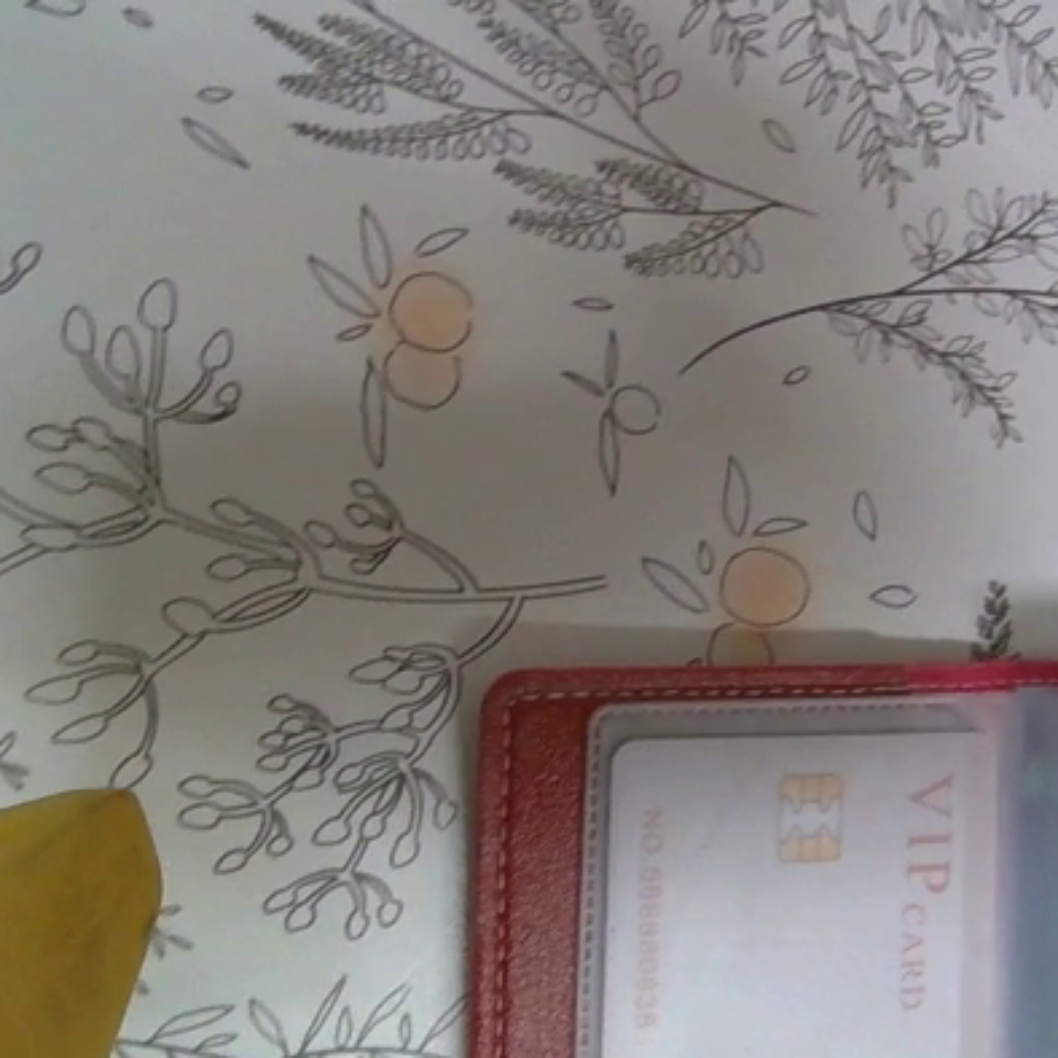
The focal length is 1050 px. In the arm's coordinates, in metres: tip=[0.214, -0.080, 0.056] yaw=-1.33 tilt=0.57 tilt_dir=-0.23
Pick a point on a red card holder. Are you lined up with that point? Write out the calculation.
Red card holder: at (538, 715)
Spot straight below the gripper: (574, 731)
Gap right in the picture ≈ -0.006 m
Gap up in the picture ≈ 0.002 m
Picture right, in the arm's axes = (cos(yaw), sin(yaw)) = (cos(-1.33), sin(-1.33)) = (0.238, -0.971)
Picture up, in the arm's axes = (-sin(yaw), cos(yaw)) = (0.971, 0.238)
Move = gap right × picture right + gap up × picture up = -0.006 × (0.238, -0.971) + 0.002 × (0.971, 0.238) = (0.001, 0.006) m
Goal = tip + move = (0.214, -0.080) + (0.001, 0.006) = (0.215, -0.074) m
Length of the move = √(0.001² + 0.006²) = 0.006 m
Lined up (within 0.02 m)? 0.006 < 0.02, so yes
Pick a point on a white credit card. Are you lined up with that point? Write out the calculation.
White credit card: at (798, 882)
Spot straight below the gripper: (574, 731)
Gap right in the picture ≈ 0.031 m
Gap up in the picture ≈ -0.024 m
Picture right, in the arm's axes = (cos(yaw), sin(yaw)) = (cos(-1.33), sin(-1.33)) = (0.238, -0.971)
Picture up, in the arm's axes = (-sin(yaw), cos(yaw)) = (0.971, 0.238)
Move = gap right × picture right + gap up × picture up = 0.031 × (0.238, -0.971) + (-0.024) × (0.971, 0.238) = (-0.016, -0.036) m
Goal = tip + move = (0.214, -0.080) + (-0.016, -0.036) = (0.198, -0.116) m
Length of the move = √((-0.016)² + (-0.036)²) = 0.039 m
Lined up (within 0.02 m)? 0.039 ≥ 0.02, so no
